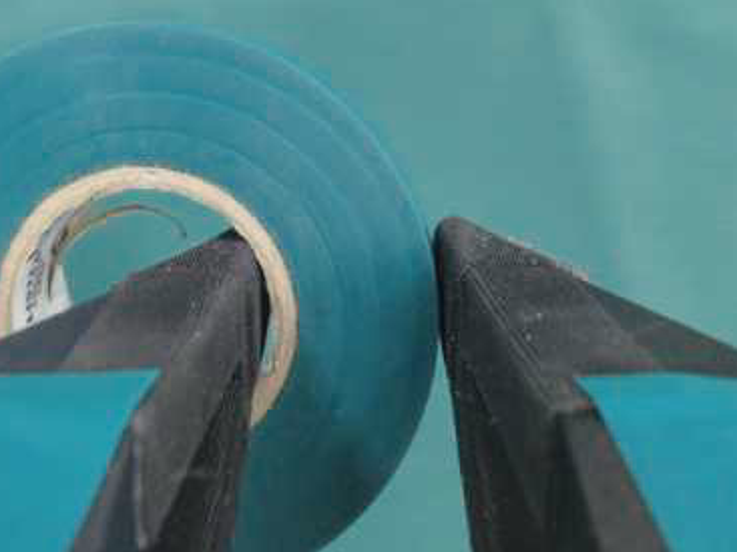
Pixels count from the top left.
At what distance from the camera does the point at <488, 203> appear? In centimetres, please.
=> Roughly 23.7 centimetres
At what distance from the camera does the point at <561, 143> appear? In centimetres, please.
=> Roughly 23.7 centimetres
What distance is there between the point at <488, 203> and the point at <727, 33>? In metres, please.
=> Roughly 0.053 metres
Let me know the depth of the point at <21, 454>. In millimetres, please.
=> Roughly 78 millimetres
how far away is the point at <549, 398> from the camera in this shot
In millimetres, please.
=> Roughly 90 millimetres
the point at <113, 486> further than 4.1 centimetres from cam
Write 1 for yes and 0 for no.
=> 1
